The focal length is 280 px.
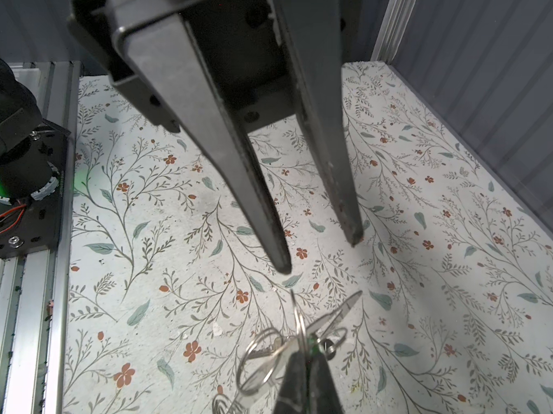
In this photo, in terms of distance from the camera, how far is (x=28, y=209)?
1.276 ft

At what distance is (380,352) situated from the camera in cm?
31.4

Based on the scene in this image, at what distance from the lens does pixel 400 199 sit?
0.46 m

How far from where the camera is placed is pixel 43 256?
0.36 metres

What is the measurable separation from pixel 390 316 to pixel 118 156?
455 mm

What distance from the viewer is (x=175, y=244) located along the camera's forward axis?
0.38m

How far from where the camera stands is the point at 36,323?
32.1 centimetres

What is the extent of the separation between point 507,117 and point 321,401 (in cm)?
66.0

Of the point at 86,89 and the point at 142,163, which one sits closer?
the point at 142,163

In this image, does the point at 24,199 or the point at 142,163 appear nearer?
the point at 24,199

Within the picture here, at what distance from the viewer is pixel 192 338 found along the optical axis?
316 mm

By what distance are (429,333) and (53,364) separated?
412 mm

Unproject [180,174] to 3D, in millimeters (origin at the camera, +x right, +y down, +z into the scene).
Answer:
(-144, -47, 452)

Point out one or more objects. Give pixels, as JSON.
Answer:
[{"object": "thin wire ring", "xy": [299, 324]}]

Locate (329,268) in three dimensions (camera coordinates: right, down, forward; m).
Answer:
(0.074, 0.079, 0.373)

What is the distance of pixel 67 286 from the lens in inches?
13.61

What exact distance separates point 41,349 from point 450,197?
592 mm

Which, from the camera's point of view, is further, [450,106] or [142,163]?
[450,106]
